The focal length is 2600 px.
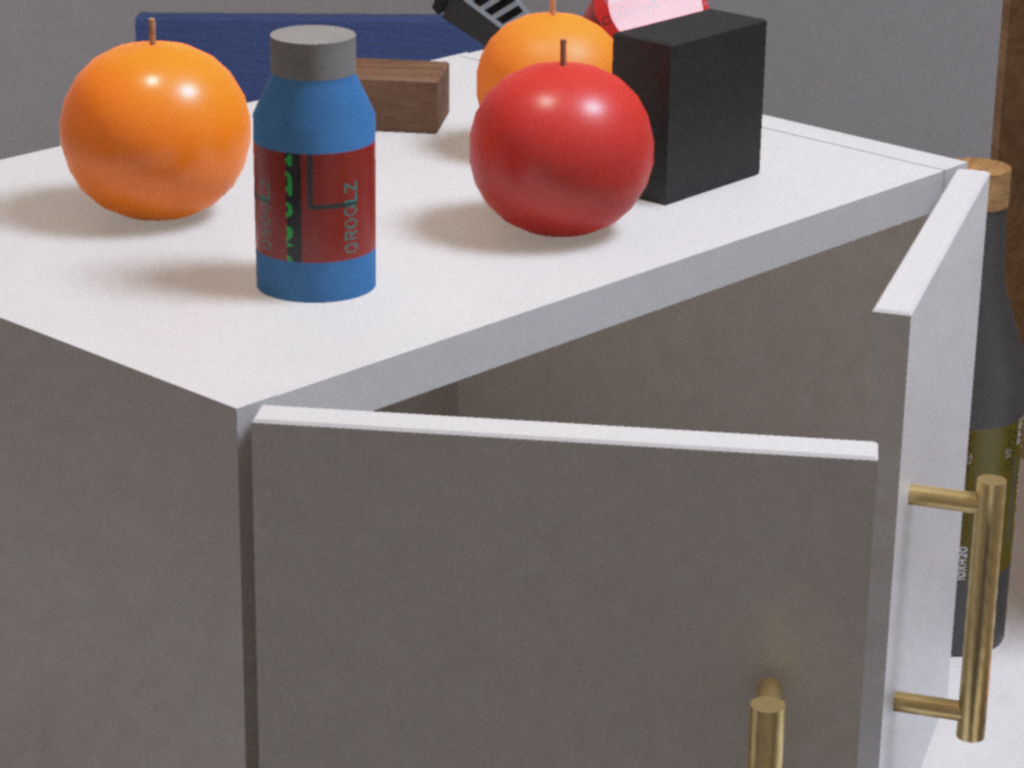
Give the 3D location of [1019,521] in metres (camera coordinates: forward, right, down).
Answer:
(1.376, 0.269, 0.073)

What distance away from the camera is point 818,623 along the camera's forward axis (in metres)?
0.82

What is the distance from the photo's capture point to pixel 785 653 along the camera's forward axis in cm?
82.1

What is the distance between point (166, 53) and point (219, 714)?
26.6cm

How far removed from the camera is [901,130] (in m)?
5.01

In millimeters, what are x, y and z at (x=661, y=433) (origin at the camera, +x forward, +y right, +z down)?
(810, 47, 15)

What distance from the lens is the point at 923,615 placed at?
106.1cm

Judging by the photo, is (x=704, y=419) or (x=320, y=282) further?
(x=704, y=419)

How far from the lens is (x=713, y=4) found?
17.249 feet

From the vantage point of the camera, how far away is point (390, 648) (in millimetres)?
838

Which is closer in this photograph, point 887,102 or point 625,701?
point 625,701

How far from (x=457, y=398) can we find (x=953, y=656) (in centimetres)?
28.9

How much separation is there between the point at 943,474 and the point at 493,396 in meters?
0.32

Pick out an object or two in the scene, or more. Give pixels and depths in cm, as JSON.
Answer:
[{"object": "box", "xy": [697, 98], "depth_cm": 103.9}]

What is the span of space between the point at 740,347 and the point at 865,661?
0.845 ft

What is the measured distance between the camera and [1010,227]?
4.958ft

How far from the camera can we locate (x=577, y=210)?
0.97 metres

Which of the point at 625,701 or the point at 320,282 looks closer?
the point at 625,701
